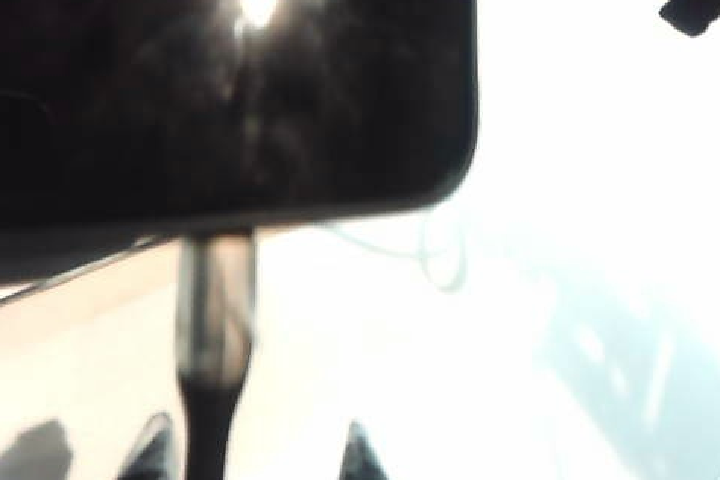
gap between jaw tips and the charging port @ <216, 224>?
Around 35 millimetres, I'd say.

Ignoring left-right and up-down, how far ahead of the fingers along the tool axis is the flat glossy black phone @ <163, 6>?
I'd say 12 millimetres.

